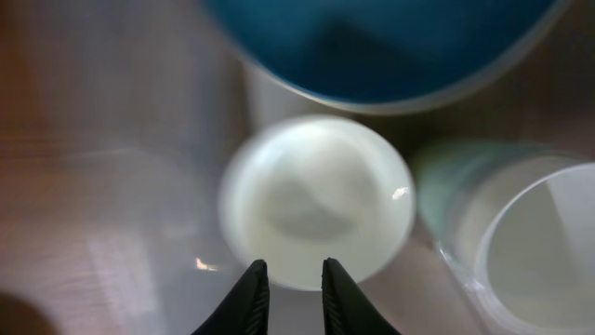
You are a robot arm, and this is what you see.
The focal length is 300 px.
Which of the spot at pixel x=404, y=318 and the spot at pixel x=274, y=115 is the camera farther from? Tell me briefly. The spot at pixel x=404, y=318 is further away.
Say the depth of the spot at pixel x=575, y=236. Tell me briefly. I'd say 13.9 cm.
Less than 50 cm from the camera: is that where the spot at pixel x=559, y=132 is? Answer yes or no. Yes.
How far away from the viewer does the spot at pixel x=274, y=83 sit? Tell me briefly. 22.1 cm, roughly.
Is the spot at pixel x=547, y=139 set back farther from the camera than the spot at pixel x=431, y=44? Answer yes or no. Yes.
